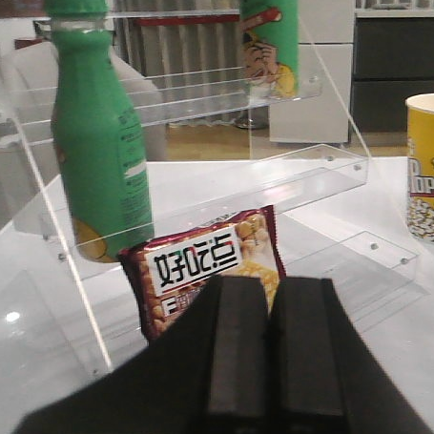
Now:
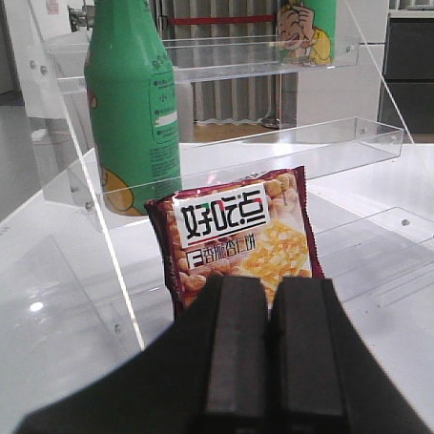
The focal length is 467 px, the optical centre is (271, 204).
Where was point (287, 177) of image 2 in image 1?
[257, 218]
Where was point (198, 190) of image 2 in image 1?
[170, 237]
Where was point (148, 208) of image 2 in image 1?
[121, 258]
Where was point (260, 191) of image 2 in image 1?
[231, 234]
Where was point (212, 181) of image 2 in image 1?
[183, 224]
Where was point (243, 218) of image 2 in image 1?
[215, 262]
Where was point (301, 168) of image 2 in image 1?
[270, 207]
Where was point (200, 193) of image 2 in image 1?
[172, 240]
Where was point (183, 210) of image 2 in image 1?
[156, 259]
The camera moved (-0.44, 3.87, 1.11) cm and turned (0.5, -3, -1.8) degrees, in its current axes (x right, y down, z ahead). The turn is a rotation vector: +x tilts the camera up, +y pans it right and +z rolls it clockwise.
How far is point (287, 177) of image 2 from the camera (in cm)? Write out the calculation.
In image 1: (257, 218)
Lens distortion: small
With the camera's turn undone = (257, 218) rotated by (-0.5, 3, 1.8) degrees = (281, 222)
Shift in y = 222 − 177 = 45 px
Pixels from centre = 222 − 204 = 18 px
Depth = (focal length × move down − pixels from centre × move ahead) ÷ shift = (467 × 3.87 − 18 × 1.11) ÷ 45 = (1807.29 − 19.98) ÷ 45 = 1787.31 ÷ 45 = 39.7 cm
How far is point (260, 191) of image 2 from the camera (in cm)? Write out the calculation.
In image 1: (231, 234)
Lens distortion: small
With the camera's turn undone = (231, 234) rotated by (-0.5, 3, 1.8) degrees = (255, 237)
Shift in y = 237 − 191 = 46 px
Pixels from centre = 237 − 204 = 33 px
Depth = (focal length × move down − pixels from centre × move ahead) ÷ shift = (467 × 3.87 − 33 × 1.11) ÷ 46 = (1807.29 − 36.63) ÷ 46 = 1770.66 ÷ 46 = 38.5 cm
